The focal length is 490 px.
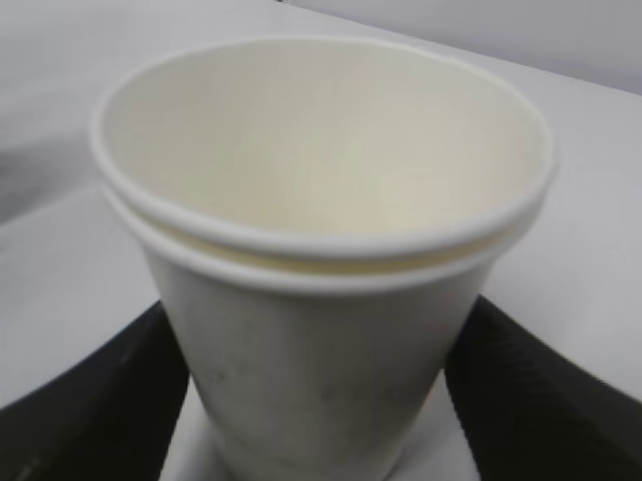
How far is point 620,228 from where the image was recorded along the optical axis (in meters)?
0.195

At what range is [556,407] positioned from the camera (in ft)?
0.240

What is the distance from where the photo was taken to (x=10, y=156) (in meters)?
0.248

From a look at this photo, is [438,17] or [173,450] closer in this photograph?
[173,450]

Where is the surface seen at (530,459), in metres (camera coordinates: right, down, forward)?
(0.034, 0.039, 0.081)

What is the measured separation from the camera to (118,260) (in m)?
0.186

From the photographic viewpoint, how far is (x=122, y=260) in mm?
186

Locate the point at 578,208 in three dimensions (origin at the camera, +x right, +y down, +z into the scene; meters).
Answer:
(0.106, -0.006, 0.206)

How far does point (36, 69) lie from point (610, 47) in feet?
1.242

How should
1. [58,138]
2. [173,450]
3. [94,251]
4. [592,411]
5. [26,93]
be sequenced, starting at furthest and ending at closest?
[26,93]
[58,138]
[94,251]
[173,450]
[592,411]

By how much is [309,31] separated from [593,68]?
210mm

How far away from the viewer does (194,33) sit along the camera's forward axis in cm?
40.0

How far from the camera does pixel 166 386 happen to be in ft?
0.336

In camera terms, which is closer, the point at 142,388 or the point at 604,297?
the point at 142,388

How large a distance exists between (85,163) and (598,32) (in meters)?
0.312

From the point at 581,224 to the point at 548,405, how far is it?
14.3 cm

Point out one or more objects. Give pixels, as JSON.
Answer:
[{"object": "cup", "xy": [321, 302]}]

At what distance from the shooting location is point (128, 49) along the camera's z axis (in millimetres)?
371
